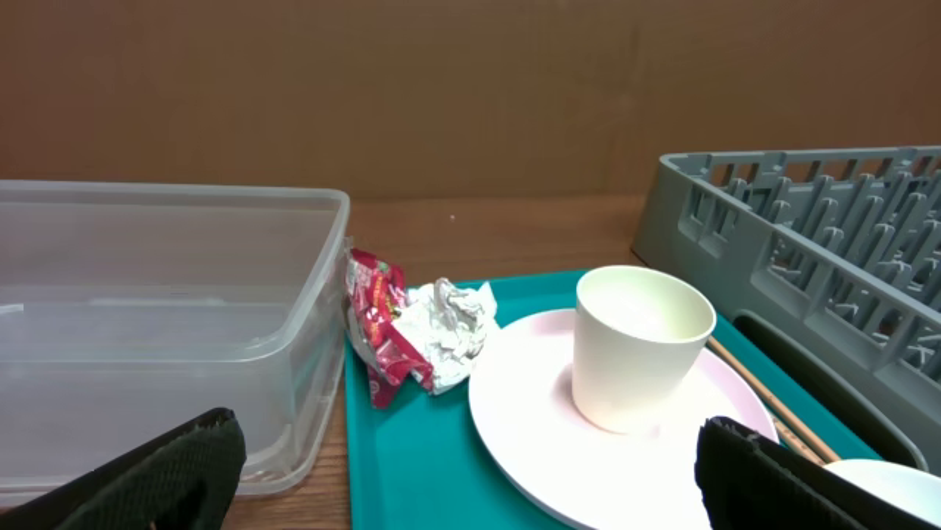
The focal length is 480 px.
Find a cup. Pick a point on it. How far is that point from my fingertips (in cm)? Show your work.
Where the fingertips would meet: pixel (466, 435), depth ≈ 9.5 cm
Cup: pixel (644, 317), depth ≈ 30.3 cm
Forward = object depth − fingertip depth = 30.3 − 9.5 = 20.8 cm
Right of the fingertips ≈ 11.1 cm
Down from the fingertips ≈ -0.1 cm
Distance = √(forward² + right² + down²) = √(20.8² + 11.1² + (-0.1)²) = 23.6 cm
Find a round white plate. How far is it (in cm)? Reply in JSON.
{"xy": [612, 480], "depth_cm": 26.9}
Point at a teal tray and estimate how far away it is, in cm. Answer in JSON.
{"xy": [430, 483], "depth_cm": 26.5}
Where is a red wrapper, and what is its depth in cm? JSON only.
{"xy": [384, 348], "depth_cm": 31.0}
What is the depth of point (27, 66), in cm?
48.3
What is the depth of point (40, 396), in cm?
21.2
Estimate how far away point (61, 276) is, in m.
0.380
